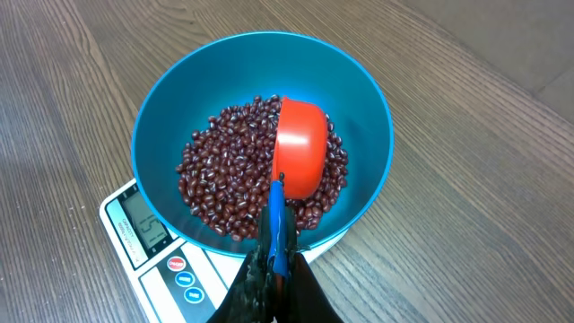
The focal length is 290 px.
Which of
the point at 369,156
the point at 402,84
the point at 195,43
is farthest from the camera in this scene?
the point at 195,43

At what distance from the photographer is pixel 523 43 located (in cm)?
30.3

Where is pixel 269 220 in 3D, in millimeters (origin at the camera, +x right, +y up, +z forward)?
(-5, -20, 99)

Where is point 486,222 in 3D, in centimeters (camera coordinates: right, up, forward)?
(18.3, -5.7, 26.1)

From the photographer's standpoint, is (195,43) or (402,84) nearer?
(402,84)

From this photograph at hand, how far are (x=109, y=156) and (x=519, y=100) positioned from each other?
445mm

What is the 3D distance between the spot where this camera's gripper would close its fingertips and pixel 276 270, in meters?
0.02

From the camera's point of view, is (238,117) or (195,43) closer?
(238,117)

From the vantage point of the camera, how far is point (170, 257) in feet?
0.77

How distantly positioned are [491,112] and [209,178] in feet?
1.00

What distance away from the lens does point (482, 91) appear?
32.6cm

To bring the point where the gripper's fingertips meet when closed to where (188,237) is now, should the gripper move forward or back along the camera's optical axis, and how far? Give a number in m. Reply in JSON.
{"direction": "forward", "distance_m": 0.062}

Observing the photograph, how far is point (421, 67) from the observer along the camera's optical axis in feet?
1.12

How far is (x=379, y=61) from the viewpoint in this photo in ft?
1.14

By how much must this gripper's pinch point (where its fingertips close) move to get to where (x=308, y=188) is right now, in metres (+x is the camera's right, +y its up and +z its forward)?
(0.014, 0.018, 0.078)

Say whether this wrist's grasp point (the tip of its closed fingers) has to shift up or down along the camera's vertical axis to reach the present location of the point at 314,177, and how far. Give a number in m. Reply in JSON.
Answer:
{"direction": "up", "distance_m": 0.025}

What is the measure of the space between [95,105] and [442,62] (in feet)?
1.33

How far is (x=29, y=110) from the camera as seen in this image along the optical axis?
0.32 m

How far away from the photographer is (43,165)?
293mm

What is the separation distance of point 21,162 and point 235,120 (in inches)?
9.15

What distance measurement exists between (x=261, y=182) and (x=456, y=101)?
0.24 m

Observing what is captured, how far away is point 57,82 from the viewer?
0.34m

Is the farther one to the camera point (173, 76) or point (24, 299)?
point (24, 299)

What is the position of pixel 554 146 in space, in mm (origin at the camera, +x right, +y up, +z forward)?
(276, 14, 294)

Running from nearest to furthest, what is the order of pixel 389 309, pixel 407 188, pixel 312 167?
pixel 312 167 → pixel 389 309 → pixel 407 188

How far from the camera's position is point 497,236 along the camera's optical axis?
25.6 centimetres

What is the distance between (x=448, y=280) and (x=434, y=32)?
0.973ft
